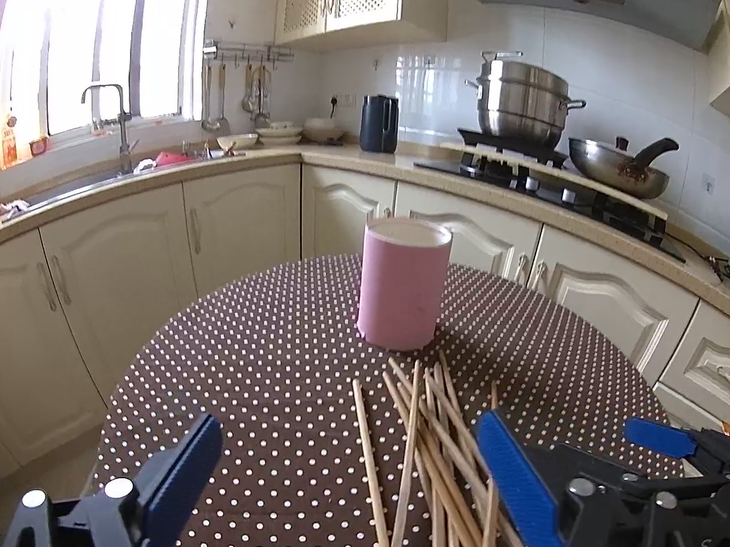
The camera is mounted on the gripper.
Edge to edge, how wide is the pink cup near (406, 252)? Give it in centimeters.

about 7.7 centimeters

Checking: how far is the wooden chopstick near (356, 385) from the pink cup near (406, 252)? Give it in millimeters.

about 119 millimeters

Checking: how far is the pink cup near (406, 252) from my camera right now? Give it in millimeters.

about 278 millimeters

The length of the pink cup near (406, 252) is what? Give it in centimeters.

about 13.4 centimeters

